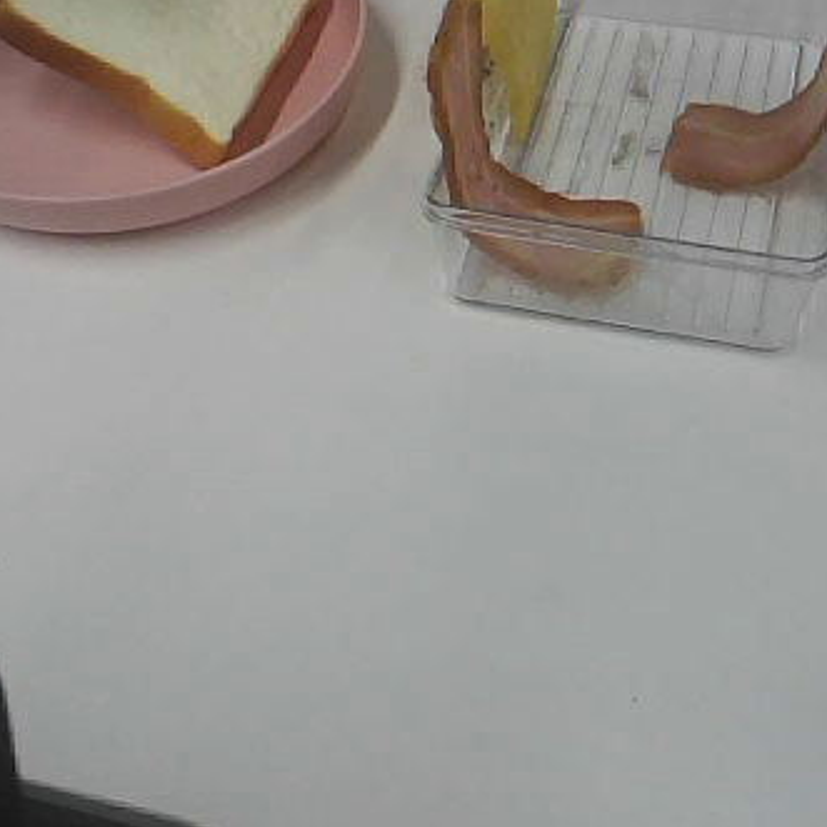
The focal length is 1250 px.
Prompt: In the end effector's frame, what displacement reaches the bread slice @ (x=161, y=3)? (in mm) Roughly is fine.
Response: Left: 109 mm / up: 45 mm / forward: 401 mm.

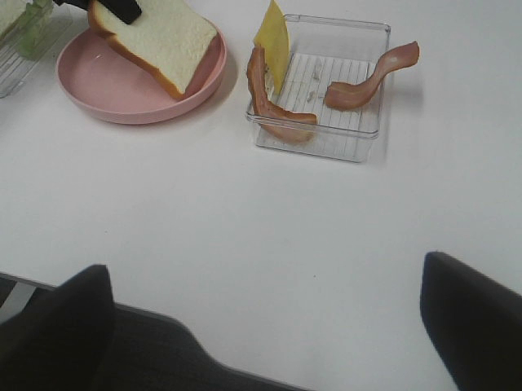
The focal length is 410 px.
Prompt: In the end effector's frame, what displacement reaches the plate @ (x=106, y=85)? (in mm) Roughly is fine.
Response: Left: 179 mm / up: 3 mm / forward: 408 mm.

